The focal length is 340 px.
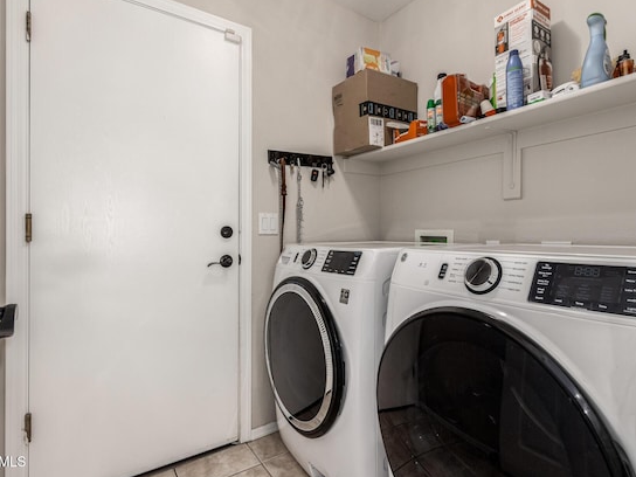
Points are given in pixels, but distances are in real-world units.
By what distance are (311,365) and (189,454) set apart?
87 cm

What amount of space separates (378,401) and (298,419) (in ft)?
1.69

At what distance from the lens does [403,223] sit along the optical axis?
2165 millimetres

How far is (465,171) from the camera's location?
180 centimetres

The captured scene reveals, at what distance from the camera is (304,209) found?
2.00 metres

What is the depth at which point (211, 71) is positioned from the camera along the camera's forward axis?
170 cm

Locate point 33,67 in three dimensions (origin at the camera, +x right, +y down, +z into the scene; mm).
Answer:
(-1105, -665, 1321)

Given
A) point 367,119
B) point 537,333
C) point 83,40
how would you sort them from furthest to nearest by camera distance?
point 367,119
point 83,40
point 537,333

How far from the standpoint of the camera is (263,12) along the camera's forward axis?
1.86 metres

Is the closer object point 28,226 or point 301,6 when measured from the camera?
point 28,226

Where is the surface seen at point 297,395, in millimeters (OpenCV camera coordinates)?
(-86, 658, 1447)

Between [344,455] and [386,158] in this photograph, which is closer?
[344,455]

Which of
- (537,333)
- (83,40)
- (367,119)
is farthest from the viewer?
(367,119)

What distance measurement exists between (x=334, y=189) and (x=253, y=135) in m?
0.60

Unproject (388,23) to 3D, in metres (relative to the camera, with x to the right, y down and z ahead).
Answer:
(0.47, -1.42, 2.26)

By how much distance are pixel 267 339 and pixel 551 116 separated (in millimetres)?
1561

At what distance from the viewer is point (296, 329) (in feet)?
4.80

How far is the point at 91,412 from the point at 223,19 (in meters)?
1.93

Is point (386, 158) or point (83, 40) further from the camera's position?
point (386, 158)

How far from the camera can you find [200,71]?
5.48 ft

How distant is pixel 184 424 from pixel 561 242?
188 cm

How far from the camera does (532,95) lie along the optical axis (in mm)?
1297

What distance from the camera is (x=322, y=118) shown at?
2.07 meters
